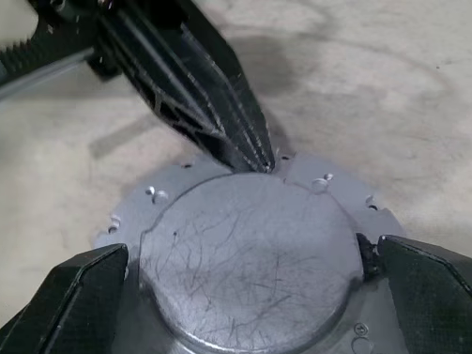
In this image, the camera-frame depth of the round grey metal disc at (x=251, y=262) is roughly four inches.
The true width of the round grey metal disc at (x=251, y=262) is two inches.
